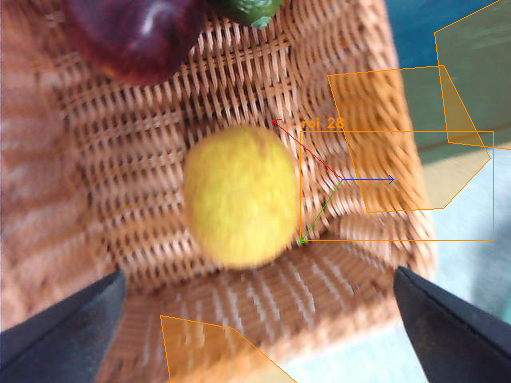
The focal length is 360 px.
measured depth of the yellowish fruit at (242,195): 6 inches.
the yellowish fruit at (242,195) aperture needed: 2 inches.
